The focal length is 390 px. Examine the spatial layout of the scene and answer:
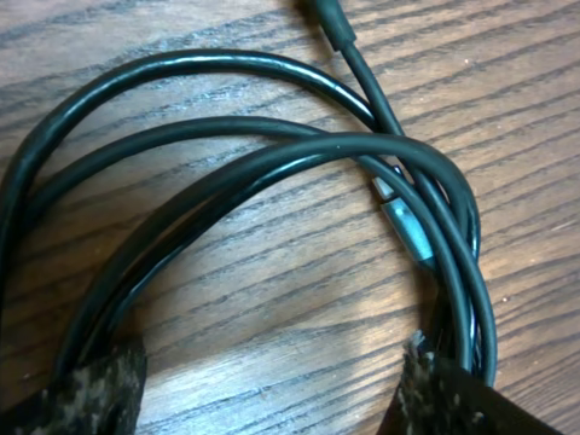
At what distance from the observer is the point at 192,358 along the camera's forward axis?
3.97 inches

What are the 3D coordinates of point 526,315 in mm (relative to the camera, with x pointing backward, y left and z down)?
(-144, -86, 36)

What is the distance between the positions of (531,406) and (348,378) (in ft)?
0.271

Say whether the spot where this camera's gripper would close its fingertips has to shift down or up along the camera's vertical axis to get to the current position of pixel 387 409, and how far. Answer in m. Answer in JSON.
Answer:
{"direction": "down", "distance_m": 0.027}

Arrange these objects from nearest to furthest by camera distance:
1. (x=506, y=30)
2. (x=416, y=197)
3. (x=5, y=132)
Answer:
(x=5, y=132)
(x=416, y=197)
(x=506, y=30)

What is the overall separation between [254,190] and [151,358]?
0.049 metres

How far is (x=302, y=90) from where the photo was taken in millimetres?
106

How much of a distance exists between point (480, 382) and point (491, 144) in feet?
0.289

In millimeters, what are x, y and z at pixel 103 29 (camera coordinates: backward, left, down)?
(-88, 43, -43)

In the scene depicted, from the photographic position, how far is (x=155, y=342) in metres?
0.097

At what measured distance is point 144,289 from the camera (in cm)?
9.3

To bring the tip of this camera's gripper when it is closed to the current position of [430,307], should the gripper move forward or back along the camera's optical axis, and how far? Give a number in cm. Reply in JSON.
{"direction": "forward", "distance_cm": 3.3}

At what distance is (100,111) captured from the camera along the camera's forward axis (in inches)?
3.49

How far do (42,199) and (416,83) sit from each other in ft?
0.345

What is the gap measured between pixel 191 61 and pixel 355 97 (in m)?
0.044

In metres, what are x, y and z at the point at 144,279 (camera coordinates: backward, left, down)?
(-0.091, 0.034, 0.015)

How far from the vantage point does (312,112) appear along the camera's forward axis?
10.8cm

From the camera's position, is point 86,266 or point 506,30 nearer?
point 86,266

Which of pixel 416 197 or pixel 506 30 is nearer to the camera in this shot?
pixel 416 197

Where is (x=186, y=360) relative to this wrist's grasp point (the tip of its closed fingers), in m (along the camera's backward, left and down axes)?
(-0.005, 0.023, 0.003)

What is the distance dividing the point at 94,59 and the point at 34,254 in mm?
46

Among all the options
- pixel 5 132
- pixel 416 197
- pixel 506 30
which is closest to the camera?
pixel 5 132

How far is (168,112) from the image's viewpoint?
0.309 ft

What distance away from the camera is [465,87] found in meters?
0.126

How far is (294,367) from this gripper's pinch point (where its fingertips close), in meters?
0.019

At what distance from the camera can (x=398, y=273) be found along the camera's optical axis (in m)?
0.122

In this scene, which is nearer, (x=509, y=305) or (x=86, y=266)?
(x=86, y=266)
